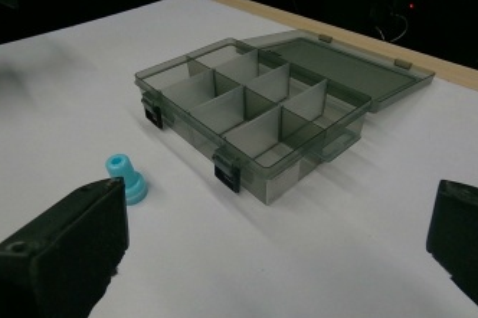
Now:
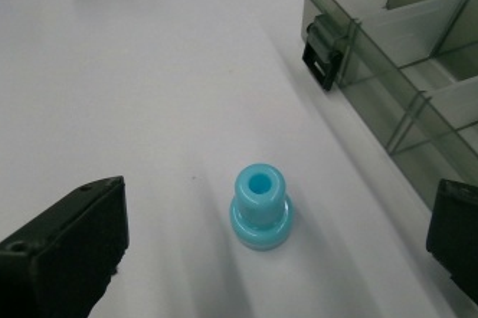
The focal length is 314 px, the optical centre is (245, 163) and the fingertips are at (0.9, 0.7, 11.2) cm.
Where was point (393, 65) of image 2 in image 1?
[183, 110]
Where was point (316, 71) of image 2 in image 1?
[153, 120]
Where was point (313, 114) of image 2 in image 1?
[156, 141]
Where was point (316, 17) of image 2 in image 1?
[143, 94]
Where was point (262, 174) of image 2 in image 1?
[117, 157]
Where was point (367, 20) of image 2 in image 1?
[163, 89]
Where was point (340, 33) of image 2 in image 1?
[154, 98]
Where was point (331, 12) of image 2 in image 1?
[149, 90]
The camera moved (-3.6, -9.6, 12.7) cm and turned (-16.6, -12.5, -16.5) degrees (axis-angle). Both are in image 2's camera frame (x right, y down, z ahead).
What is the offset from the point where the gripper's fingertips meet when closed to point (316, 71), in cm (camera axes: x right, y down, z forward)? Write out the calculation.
In image 1: (153, 120)
Lens distortion: small
Corrected for the turn = (153, 120) rotated by (16.6, 12.5, 16.5) degrees = (249, 8)
Parallax in x = 249 - 316 = -67 px
Pixels from centre = 249 - 245 = 4 px
Depth = (focal length * move right - pixels from centre * move ahead) / parallax = (314 * (-3.6) - 4 * 12.7) / (-67) = (-1130.4 - 50.8) / (-67) = -1181.2 / (-67) = 17.6 cm
Right of the camera = (x - centre x) * depth / focal length = (316 - 245) * 17.6 / 314 = 4.0 cm
Down from the camera = (y - centre y) * depth / focal length = (71 - 163) * 17.6 / 314 = -5.2 cm
Offset = (right, down, depth) - fingertips = (4.0, -5.2, 17.6) - (0.9, 0.7, 11.2) = (3.1, -5.9, 6.4) cm
Between the fingers? no
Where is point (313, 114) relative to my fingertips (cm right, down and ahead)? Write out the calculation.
In image 1: (156, 141)
Lens distortion: small
Corrected for the turn = (156, 141) rotated by (16.6, 12.5, 16.5) degrees = (246, 32)
Parallax in y = 32 - 114 = -82 px
Pixels from centre = 32 - 163 = -131 px
Depth = (focal length * move down - pixels from centre * move ahead) / parallax = (314 * (-9.6) - (-131) * 12.7) / (-82) = (-3014.4 - (-1663.7)) / (-82) = -1350.7 / (-82) = 16.5 cm
Right of the camera = (x - centre x) * depth / focal length = (313 - 245) * 16.5 / 314 = 3.6 cm
Down from the camera = (y - centre y) * depth / focal length = (114 - 163) * 16.5 / 314 = -2.6 cm
Offset = (right, down, depth) - fingertips = (3.6, -2.6, 16.5) - (0.9, 0.7, 11.2) = (2.7, -3.3, 5.3) cm
Between the fingers? no
